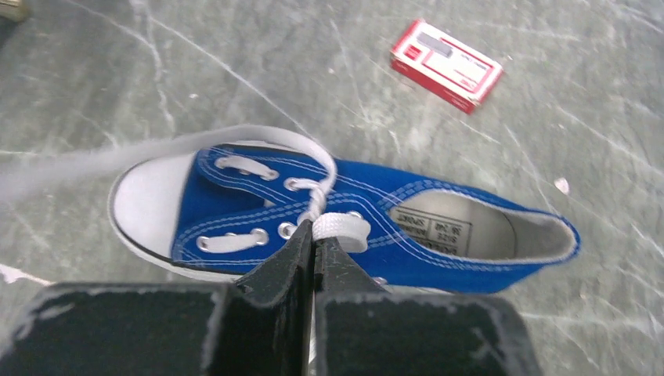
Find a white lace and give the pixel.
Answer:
(342, 229)

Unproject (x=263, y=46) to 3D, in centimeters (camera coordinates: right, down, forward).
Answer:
(-5.4, -11.4, 26.7)

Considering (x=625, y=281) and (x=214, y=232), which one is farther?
(x=625, y=281)

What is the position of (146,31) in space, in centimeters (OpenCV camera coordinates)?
(-15.3, -13.2, 27.8)

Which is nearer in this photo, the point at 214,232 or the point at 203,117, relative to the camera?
the point at 214,232

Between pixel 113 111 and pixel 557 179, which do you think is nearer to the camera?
pixel 557 179

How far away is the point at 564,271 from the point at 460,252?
7.3cm

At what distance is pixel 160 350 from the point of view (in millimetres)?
30

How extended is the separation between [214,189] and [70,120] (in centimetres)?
16.2

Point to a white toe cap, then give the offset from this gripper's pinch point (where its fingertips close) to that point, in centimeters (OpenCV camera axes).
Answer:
(149, 205), offset (-10.0, -0.8, 4.6)

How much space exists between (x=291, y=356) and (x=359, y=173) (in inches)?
5.07

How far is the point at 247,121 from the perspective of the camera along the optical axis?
25.2cm

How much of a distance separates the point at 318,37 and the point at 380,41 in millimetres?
49

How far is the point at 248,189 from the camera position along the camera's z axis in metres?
0.191

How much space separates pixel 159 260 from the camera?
0.199 meters

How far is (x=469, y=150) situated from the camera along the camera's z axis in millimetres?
236

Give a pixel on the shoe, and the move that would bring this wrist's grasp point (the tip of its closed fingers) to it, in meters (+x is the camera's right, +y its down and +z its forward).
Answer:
(438,258), offset (0.056, 0.015, 0.008)

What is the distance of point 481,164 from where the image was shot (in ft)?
0.763

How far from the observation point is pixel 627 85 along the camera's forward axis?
0.239 meters

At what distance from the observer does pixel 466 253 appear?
0.660ft
